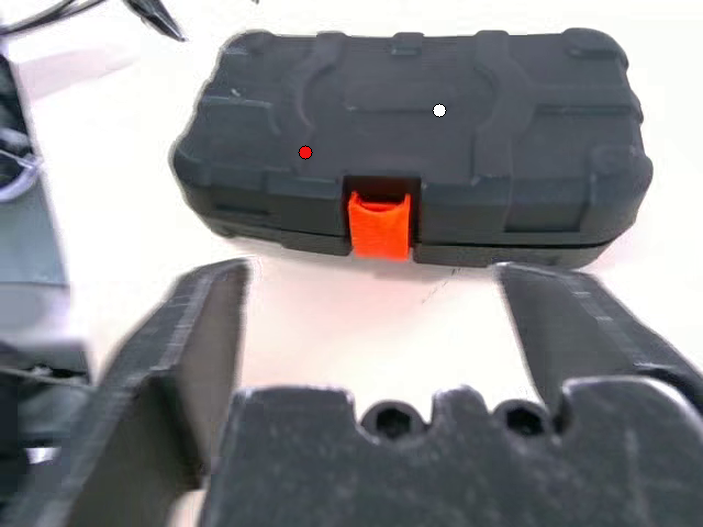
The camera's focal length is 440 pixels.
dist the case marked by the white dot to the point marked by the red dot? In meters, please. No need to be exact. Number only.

0.06

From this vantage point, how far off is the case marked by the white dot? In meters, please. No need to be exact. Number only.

0.20

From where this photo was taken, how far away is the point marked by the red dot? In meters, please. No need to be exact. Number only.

0.20

